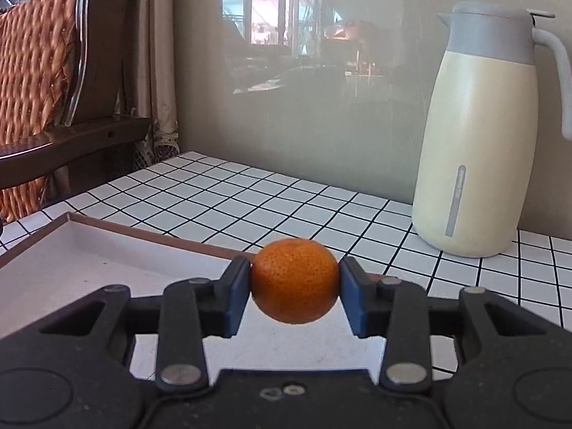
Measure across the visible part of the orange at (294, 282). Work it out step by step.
Real size ≈ 3.1 cm
Endpoints: (294, 238), (294, 323)
Apparent size = 323 − 238 = 85 px
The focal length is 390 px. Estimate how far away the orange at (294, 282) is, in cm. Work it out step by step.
Depth = focal length × real size ÷ apparent size = 390 × 3.1 ÷ 85 = 14.2 cm
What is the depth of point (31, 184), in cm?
62.7
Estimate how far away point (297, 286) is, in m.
0.13
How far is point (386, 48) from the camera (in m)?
0.52
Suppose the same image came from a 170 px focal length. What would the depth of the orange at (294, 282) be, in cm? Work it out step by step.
Depth = focal length × real size ÷ apparent size = 170 × 3.1 ÷ 85 = 6.2 cm
